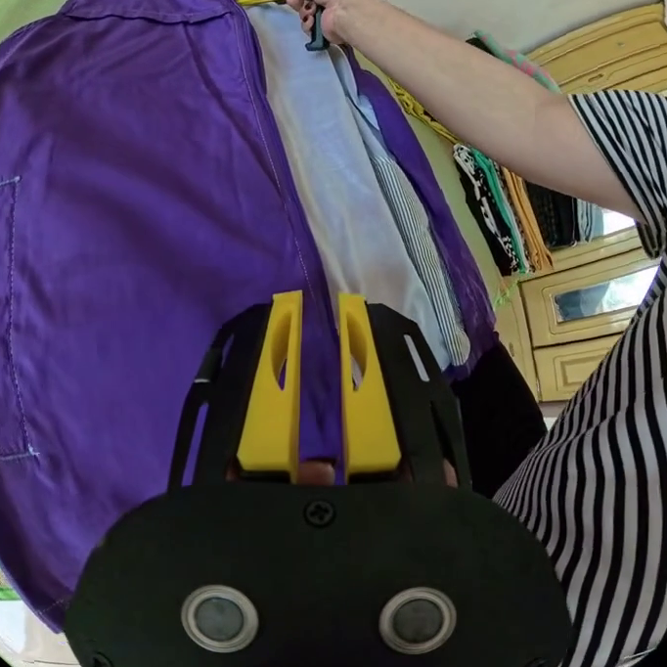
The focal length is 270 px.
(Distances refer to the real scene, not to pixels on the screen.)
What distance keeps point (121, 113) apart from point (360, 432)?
24.0 centimetres

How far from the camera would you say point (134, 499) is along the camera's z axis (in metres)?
0.112

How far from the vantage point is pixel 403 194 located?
0.277 metres

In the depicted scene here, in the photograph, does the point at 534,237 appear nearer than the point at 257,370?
No

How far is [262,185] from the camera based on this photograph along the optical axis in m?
0.179

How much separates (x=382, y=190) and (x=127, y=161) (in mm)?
235

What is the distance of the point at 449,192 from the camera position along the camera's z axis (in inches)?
17.89

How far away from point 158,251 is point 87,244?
43mm

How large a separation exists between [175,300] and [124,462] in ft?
0.312

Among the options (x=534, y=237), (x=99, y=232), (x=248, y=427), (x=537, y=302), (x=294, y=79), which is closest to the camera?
(x=248, y=427)

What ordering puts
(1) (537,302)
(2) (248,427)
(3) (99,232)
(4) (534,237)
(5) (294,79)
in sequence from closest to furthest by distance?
(2) (248,427) < (3) (99,232) < (5) (294,79) < (4) (534,237) < (1) (537,302)

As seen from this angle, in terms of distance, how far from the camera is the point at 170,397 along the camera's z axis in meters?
0.134

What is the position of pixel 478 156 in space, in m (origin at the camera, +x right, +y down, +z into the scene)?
(0.344, -0.398, 0.504)

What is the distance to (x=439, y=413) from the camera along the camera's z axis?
7.7 centimetres

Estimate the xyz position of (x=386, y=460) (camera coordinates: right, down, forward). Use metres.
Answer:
(0.014, 0.032, 0.066)

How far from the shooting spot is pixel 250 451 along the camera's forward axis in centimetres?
6.6

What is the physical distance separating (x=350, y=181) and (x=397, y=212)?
71 millimetres

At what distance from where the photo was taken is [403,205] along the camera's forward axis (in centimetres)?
27.7

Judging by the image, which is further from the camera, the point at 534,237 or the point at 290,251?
the point at 534,237

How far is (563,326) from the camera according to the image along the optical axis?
1.068 m

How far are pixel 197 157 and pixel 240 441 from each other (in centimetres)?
18.3

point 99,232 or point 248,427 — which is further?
point 99,232

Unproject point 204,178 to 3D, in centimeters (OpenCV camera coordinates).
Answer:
(-8.6, -10.2, 15.2)
